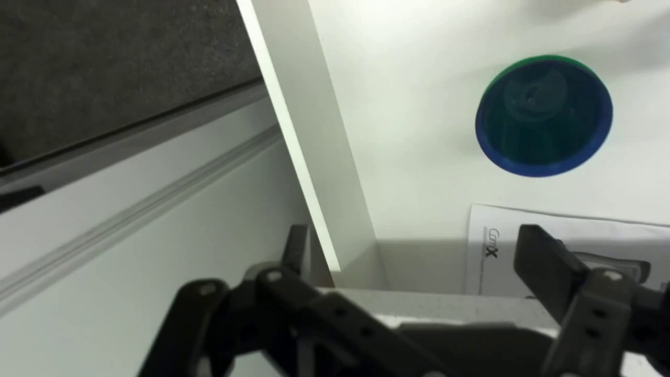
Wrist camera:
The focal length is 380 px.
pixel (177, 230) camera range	36.7 cm.
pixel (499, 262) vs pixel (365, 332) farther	Pixel (499, 262).
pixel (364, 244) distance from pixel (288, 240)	30.1 cm.
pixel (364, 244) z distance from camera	43.5 cm.
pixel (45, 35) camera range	162.0 cm.
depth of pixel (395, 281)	47.3 cm.
